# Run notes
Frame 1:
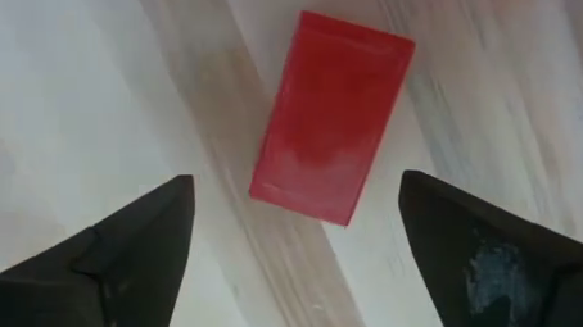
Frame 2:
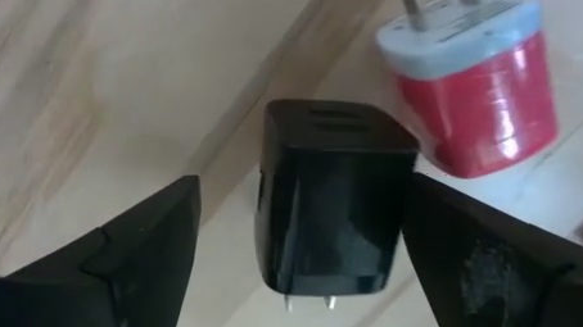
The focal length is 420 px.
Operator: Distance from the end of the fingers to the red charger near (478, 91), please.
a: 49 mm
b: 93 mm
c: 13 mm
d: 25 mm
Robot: a
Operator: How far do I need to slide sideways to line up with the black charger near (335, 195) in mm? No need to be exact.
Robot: 6 mm right
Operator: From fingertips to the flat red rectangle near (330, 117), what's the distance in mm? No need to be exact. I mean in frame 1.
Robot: 26 mm
